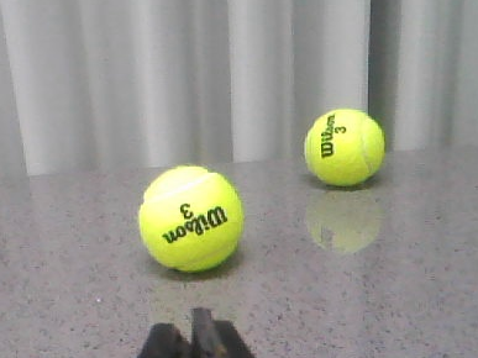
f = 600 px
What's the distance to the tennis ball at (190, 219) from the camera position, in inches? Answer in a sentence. From the viewpoint of this photo, the tennis ball at (190, 219) is 14.3 in away.
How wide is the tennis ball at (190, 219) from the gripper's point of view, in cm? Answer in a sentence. The breadth of the tennis ball at (190, 219) is about 6.7 cm.
